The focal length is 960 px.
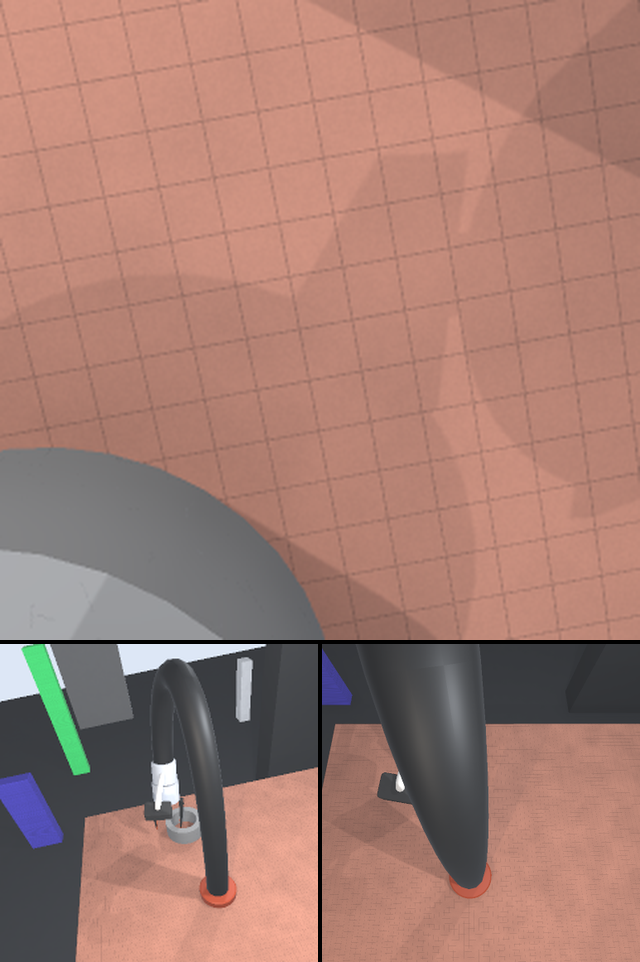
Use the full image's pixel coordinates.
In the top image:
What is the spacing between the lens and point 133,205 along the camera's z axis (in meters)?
0.178

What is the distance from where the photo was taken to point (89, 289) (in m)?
0.181

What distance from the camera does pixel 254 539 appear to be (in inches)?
7.24

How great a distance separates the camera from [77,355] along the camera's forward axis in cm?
18.3

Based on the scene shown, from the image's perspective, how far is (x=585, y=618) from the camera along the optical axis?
7.58 inches

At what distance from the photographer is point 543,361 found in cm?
18.4

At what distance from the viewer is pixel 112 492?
0.168 meters
